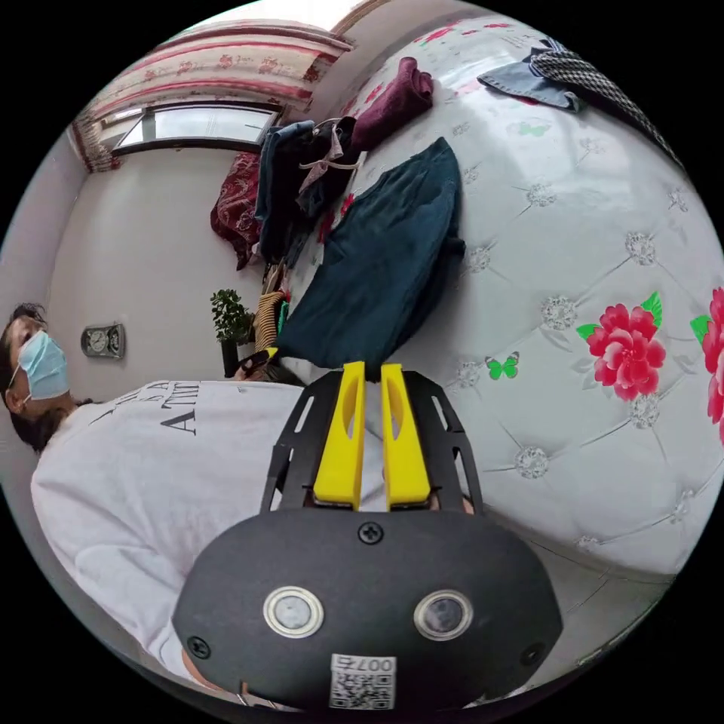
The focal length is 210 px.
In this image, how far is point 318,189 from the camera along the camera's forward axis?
53.9cm

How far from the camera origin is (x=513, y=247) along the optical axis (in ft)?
0.582

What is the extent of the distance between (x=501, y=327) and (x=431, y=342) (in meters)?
0.100

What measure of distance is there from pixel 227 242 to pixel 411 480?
217.7 centimetres

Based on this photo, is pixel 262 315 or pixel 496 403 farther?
pixel 262 315

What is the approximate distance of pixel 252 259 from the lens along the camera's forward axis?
151.8 cm

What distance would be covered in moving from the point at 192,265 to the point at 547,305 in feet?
7.279

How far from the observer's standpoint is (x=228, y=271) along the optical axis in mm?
1542

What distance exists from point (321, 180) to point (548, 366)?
0.774 meters

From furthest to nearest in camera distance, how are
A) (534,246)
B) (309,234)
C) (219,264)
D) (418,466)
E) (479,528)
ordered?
(219,264)
(309,234)
(534,246)
(418,466)
(479,528)

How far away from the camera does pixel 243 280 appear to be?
163.2 centimetres

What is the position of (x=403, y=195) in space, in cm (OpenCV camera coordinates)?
(7.1, -31.3, 30.3)

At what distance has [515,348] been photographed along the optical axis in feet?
0.610

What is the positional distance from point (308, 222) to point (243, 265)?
1158mm

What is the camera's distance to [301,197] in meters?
0.565

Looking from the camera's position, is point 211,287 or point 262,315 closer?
point 262,315

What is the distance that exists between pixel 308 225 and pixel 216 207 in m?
1.254

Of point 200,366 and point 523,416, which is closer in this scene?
point 523,416

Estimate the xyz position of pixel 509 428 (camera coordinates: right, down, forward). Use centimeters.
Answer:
(15.0, 6.1, 18.4)

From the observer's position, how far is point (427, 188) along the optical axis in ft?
0.857

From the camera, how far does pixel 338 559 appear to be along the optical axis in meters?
0.039

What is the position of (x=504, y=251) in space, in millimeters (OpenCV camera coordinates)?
(160, -134, 187)

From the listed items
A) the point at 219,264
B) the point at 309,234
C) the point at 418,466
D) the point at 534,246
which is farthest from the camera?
the point at 219,264
